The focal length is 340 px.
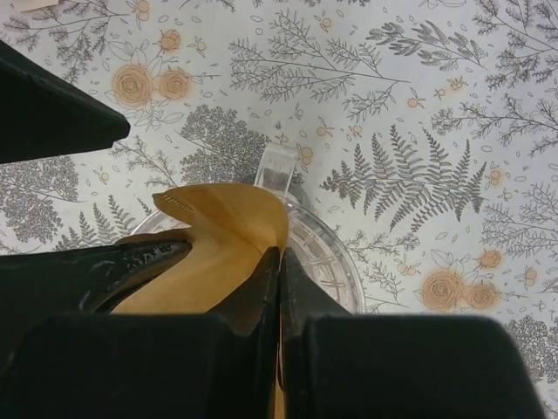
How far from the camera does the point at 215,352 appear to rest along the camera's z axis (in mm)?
33

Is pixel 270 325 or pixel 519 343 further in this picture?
pixel 519 343

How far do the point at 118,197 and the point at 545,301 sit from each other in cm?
44.7

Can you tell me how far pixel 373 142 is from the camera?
325 mm

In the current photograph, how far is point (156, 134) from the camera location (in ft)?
1.088

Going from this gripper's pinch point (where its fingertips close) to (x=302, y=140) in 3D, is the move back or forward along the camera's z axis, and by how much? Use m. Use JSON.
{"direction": "forward", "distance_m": 0.178}

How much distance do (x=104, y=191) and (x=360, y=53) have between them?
28.3 cm

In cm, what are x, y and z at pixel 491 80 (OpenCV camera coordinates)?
(19.2, -12.2, 31.1)

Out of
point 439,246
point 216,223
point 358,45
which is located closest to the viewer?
point 216,223

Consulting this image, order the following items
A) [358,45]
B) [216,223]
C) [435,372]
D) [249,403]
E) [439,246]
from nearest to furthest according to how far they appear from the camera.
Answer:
[435,372] → [249,403] → [216,223] → [358,45] → [439,246]

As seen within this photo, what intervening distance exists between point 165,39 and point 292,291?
0.311m

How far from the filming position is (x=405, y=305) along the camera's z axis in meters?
0.351

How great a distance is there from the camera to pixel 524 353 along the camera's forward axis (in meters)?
0.354

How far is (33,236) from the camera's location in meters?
0.355

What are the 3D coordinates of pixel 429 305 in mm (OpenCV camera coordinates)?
(151, 95, 350)

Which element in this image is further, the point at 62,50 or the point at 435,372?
the point at 62,50

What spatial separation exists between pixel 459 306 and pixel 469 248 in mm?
62

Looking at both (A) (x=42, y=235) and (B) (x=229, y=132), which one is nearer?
(B) (x=229, y=132)

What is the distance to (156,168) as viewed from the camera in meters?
0.337

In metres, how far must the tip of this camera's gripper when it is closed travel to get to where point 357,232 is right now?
0.205

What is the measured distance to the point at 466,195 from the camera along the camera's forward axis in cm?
32.9

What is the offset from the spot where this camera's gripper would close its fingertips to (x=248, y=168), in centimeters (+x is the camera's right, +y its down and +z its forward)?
(-3.1, -6.2, 18.4)

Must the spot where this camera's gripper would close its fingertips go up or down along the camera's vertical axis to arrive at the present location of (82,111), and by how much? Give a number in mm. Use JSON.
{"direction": "up", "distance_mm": 54}

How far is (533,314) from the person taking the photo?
347mm

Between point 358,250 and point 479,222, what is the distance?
121 mm

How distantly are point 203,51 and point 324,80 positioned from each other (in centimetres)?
11.6

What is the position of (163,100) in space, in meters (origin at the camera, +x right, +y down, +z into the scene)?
(-0.114, -0.108, 0.326)
